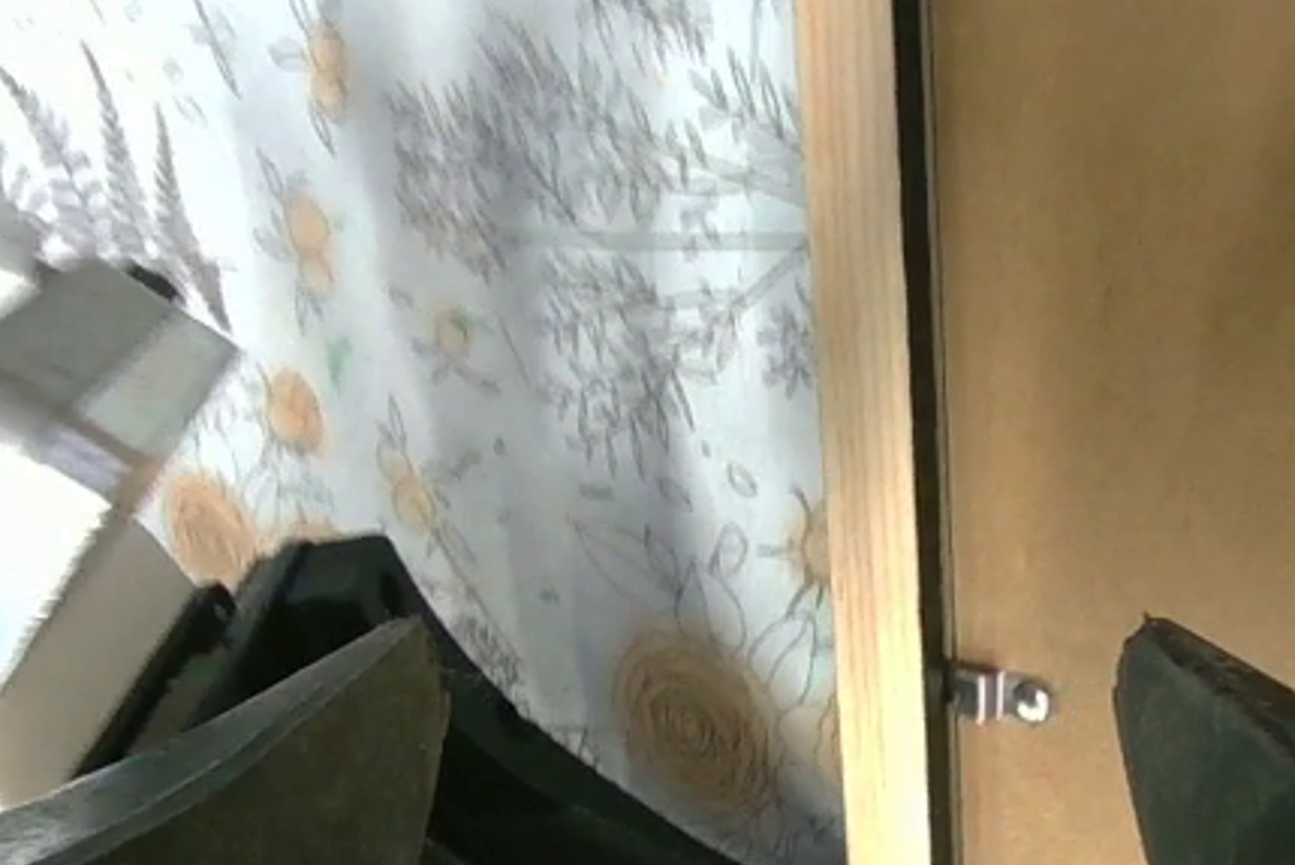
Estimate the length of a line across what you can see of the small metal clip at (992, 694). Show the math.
True span ≈ 1.6 cm
Opposite edges: (946, 692), (1051, 697)
Span in pixels = √((1051 − 946)² + (697 − 692)²) = 105 px
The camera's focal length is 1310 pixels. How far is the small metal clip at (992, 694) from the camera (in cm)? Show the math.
Distance from the camera = focal length × true span / span in pixels = 1310 × 1.6 / 105 = 20.0 cm
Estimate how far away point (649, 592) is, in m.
0.245
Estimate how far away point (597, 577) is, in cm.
25.1
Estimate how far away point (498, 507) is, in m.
0.260
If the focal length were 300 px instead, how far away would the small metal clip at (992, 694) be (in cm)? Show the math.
Distance from the camera = focal length × true span / span in pixels = 300 × 1.6 / 105 = 4.6 cm
